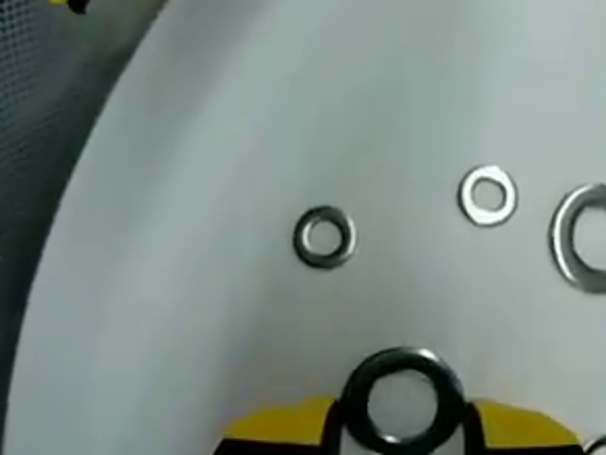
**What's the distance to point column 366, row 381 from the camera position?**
123mm.

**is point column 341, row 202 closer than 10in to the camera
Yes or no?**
Yes.

